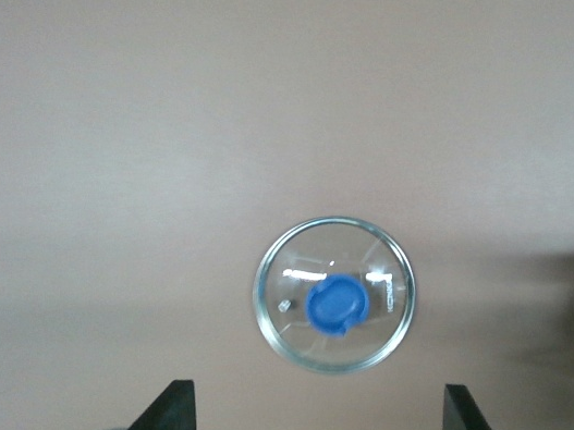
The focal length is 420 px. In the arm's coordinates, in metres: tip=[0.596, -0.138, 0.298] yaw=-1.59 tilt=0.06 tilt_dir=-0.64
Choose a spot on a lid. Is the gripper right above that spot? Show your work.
Lid: pixel (334, 287)
Spot straight below the gripper: (327, 304)
Gap right in the image ≈ 0.007 m
Gap up in the image ≈ 0.015 m
Image right, in the arm's axes = (cos(yaw), sin(yaw)) = (cos(-1.59), sin(-1.59)) = (-0.019, -1.000)
Image up, in the arm's axes = (-sin(yaw), cos(yaw)) = (1.000, -0.019)
Move = gap right * image right + gap up * image up = 0.007 * (-0.019, -1.000) + 0.015 * (1.000, -0.019) = (0.015, -0.007) m
New position = tip + move = (0.596, -0.138) + (0.015, -0.007) = (0.611, -0.145) m
Distance to move = sqrt(0.015^2 + (-0.007)^2) = 0.017 m
Lined up (within 0.02 m)? 0.017 < 0.02, so yes
